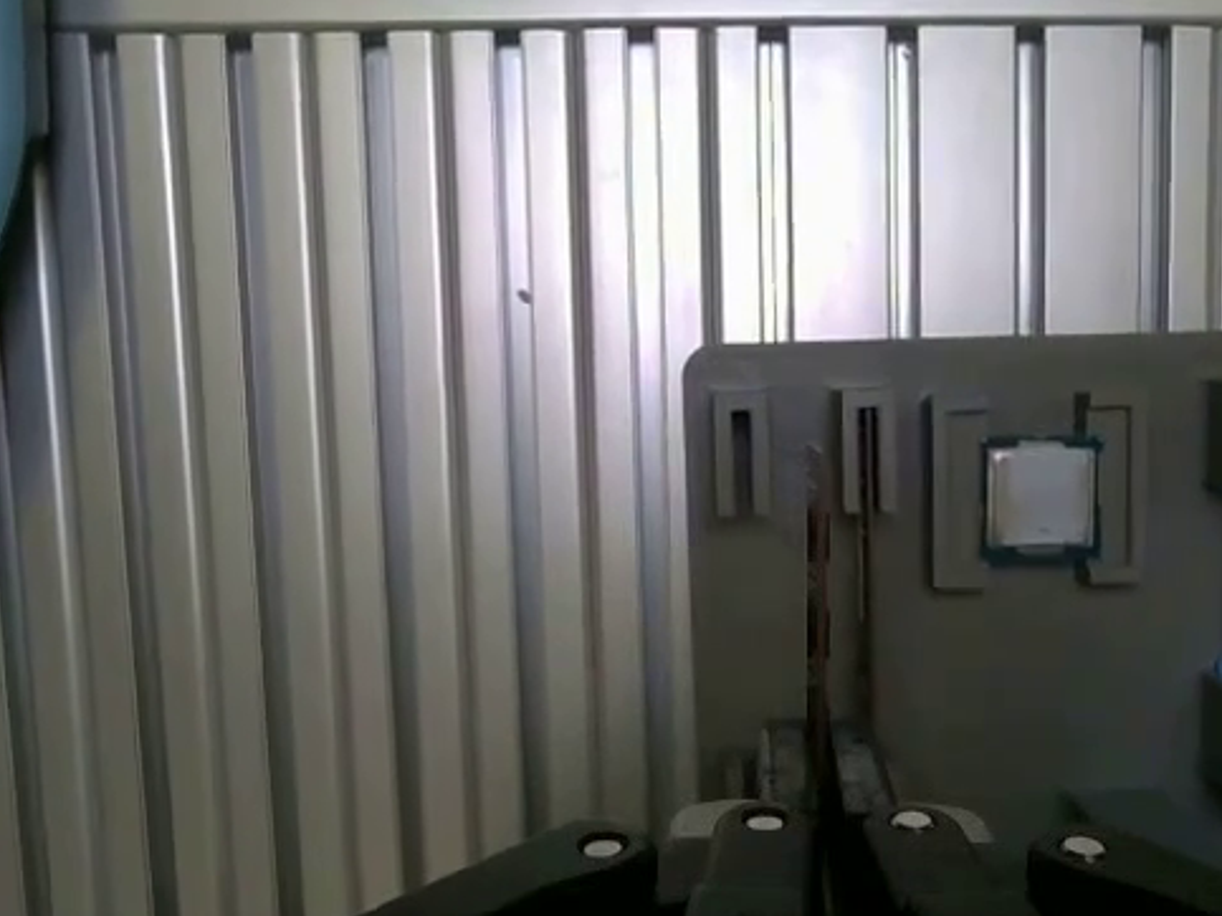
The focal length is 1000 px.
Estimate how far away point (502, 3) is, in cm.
29.4
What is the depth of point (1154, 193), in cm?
30.9
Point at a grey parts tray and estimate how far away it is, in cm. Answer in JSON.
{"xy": [1036, 681], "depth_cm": 31.0}
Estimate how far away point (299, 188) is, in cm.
29.7
